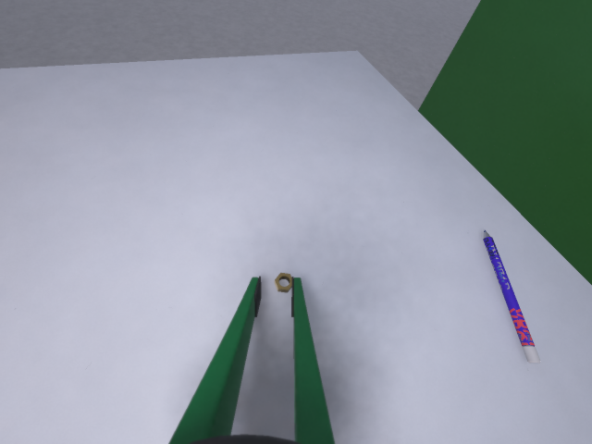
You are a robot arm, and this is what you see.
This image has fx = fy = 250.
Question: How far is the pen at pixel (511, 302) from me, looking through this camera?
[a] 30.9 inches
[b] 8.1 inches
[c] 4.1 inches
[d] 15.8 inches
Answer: [b]

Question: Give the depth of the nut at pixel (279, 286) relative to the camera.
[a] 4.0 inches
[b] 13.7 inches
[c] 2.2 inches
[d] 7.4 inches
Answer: [d]

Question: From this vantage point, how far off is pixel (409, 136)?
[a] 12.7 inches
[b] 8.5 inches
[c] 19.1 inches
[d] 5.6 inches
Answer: [a]

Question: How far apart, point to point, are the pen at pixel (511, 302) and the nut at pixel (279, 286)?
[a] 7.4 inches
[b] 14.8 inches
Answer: [a]

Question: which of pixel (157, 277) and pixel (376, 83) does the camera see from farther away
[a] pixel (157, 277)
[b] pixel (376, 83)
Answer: [b]

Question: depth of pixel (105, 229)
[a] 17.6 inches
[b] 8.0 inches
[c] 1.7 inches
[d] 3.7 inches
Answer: [b]

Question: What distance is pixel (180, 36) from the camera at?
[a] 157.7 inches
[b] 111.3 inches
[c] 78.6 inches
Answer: [c]

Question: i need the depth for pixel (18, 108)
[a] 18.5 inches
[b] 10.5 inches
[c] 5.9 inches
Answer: [b]

